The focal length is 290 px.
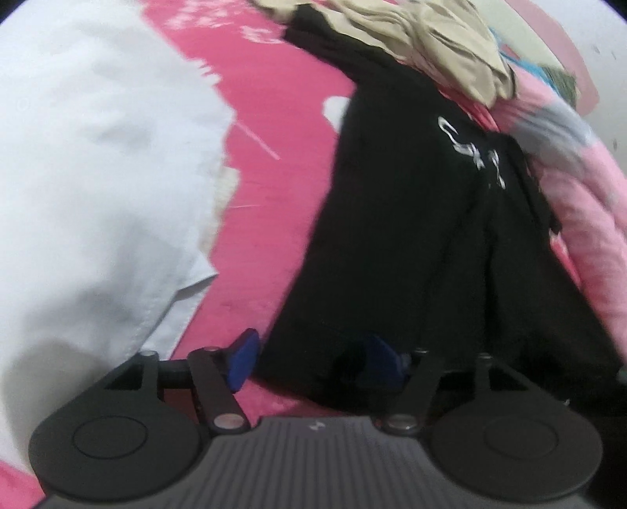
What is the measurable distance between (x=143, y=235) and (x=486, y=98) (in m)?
0.675

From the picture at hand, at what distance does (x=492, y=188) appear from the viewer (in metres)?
0.350

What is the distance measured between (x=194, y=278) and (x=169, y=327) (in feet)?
0.085

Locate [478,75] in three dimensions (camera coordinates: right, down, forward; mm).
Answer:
(328, -414, 451)

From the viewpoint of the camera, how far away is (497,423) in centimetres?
5.4

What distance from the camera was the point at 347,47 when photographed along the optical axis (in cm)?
33.1

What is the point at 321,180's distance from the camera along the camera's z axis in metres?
0.214

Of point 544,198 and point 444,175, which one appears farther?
point 544,198

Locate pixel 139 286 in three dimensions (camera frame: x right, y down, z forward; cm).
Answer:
(-6.8, 0.5, 9.5)

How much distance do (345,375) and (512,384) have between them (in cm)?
9.4

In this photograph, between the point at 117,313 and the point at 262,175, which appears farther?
the point at 262,175

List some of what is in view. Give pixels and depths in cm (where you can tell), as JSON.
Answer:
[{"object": "pink blanket", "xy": [580, 204]}, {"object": "beige garment", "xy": [451, 51], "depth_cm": 42.5}]

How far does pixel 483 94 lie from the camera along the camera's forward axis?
1.563 ft

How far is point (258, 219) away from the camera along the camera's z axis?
0.581 feet

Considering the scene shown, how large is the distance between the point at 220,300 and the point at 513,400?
0.454ft

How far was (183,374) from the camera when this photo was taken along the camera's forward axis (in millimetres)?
84

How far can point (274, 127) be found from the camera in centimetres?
21.2

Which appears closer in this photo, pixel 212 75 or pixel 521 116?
pixel 212 75
